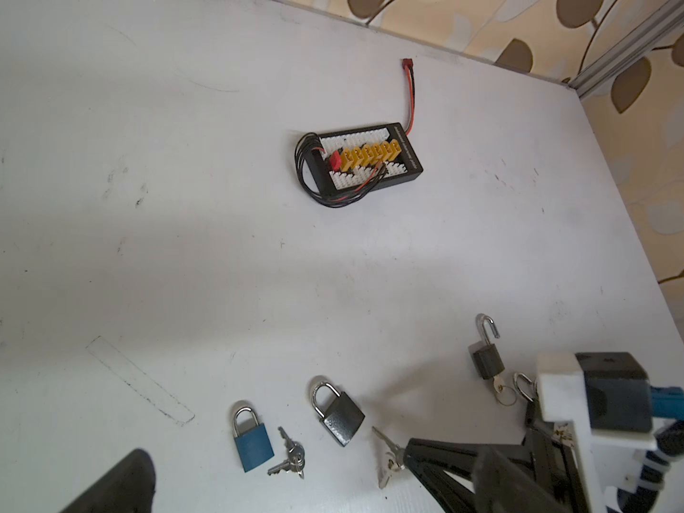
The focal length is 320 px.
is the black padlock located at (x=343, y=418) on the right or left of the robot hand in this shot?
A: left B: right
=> B
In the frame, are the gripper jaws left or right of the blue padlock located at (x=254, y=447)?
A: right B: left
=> A
